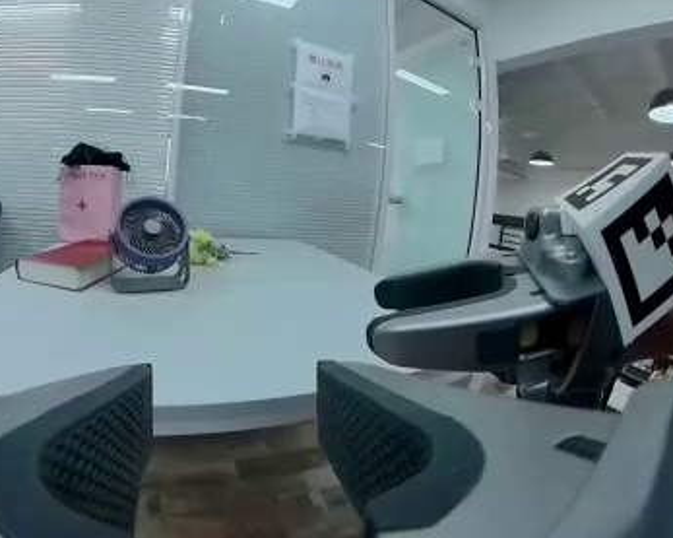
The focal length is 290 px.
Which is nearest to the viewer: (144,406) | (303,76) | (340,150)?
(144,406)

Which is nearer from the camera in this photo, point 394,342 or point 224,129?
point 394,342

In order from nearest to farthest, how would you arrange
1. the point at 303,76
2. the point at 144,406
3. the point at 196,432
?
the point at 144,406
the point at 196,432
the point at 303,76

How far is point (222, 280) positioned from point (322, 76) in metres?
1.166

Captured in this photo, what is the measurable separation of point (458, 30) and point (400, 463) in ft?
8.792

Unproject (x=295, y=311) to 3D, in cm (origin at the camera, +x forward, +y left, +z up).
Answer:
(57.7, 7.6, -8.4)

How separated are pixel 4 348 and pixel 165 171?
0.997 metres

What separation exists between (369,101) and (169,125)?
1044 millimetres

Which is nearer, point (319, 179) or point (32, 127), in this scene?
point (32, 127)

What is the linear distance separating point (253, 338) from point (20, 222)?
1.186 metres

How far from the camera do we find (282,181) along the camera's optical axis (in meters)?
1.321

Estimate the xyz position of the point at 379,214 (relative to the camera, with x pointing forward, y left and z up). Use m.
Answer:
(1.666, -0.242, 0.295)

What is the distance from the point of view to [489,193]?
2.196 metres

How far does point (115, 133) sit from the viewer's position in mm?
857

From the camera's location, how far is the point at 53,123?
70.0cm

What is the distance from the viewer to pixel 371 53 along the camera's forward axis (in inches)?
55.33

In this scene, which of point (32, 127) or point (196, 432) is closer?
point (196, 432)

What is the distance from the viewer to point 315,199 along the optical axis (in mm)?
1438

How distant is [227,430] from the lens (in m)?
0.313

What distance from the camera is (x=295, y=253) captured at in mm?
1121

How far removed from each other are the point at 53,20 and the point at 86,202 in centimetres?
88.0

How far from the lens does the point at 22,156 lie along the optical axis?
0.659 m

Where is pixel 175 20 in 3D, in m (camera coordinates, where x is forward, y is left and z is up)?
(0.848, 0.605, 1.064)
